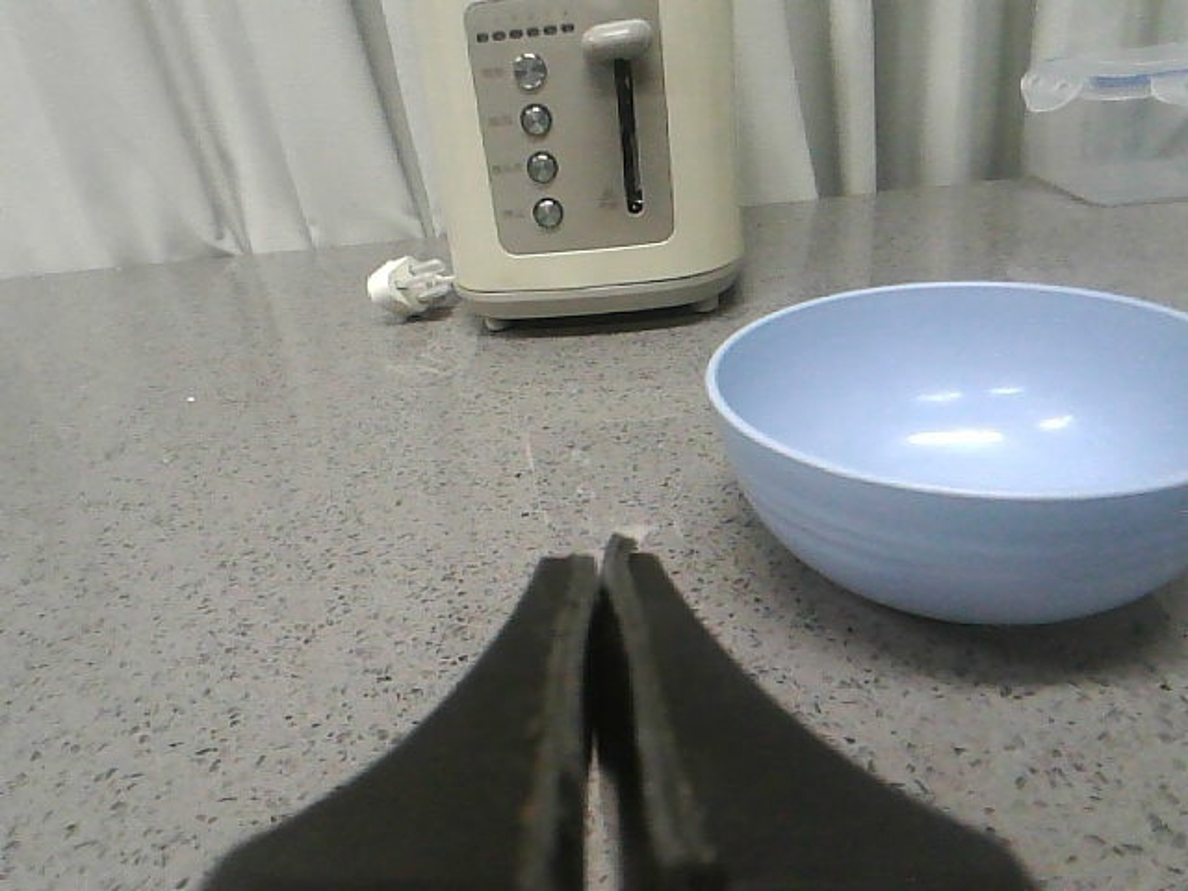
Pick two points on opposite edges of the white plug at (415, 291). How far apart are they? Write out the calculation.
Physical size ≈ 3.2 cm
Edges: (392, 261), (428, 308)
Size in the image = sqrt((428 - 392)^2 + (308 - 261)^2) = 59 px
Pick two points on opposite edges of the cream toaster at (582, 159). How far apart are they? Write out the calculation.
Physical size ≈ 13.8 cm
Edges: (439, 165), (736, 153)
Size in the image = sqrt((736 - 439)^2 + (165 - 153)^2) = 297 px
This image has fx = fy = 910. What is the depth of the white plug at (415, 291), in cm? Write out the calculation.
Distance = focal length * physical size / size in the image = 910 * 3.2 / 59 = 49.4 cm
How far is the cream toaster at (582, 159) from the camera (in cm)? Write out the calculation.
Distance = focal length * physical size / size in the image = 910 * 13.8 / 297 = 42.3 cm
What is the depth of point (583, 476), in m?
0.32
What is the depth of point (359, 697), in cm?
23.0
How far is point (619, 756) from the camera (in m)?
0.09
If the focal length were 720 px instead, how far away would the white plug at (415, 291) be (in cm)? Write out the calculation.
Distance = focal length * physical size / size in the image = 720 * 3.2 / 59 = 39.1 cm
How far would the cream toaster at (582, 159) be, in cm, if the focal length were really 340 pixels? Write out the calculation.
Distance = focal length * physical size / size in the image = 340 * 13.8 / 297 = 15.8 cm
